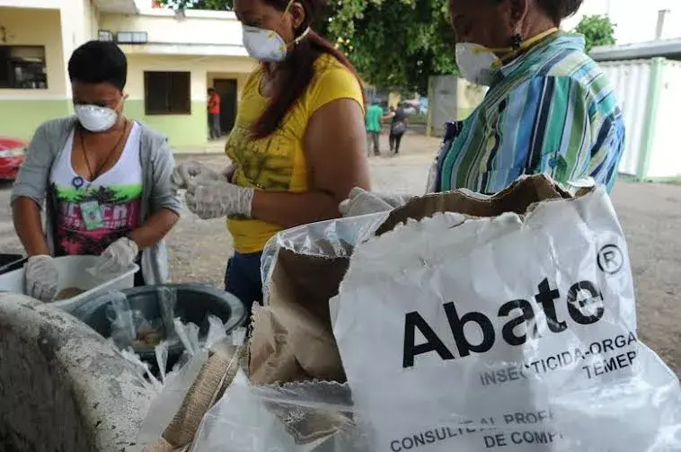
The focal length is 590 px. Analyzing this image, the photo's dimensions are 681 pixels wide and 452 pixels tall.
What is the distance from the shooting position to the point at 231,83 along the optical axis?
1852cm

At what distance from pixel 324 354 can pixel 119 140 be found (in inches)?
81.9

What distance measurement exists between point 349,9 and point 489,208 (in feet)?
35.0

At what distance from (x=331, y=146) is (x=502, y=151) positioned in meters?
0.69

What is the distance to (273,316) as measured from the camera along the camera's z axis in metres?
0.65

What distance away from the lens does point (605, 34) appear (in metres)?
16.2

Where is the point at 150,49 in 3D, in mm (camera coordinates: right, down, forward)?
(-4646, -4306, 14414)

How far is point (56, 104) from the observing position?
40.5 ft

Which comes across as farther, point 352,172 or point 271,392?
point 352,172

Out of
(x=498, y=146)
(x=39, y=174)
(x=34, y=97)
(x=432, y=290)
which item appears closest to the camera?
(x=432, y=290)

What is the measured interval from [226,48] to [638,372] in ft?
50.7

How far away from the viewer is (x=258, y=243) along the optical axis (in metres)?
1.98

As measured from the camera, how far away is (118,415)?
1.03 m

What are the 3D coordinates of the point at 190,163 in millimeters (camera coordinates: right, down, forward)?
(-574, -240, 2248)

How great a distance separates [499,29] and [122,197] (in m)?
1.63

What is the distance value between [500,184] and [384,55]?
42.4ft

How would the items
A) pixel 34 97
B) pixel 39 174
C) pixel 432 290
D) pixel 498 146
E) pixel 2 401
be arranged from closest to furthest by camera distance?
pixel 432 290
pixel 498 146
pixel 2 401
pixel 39 174
pixel 34 97

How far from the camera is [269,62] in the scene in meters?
2.02

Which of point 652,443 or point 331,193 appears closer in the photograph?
point 652,443

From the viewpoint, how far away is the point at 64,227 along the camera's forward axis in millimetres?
2377

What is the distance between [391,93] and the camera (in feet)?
94.9

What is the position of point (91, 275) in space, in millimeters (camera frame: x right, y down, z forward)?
(-960, 190, 2270)
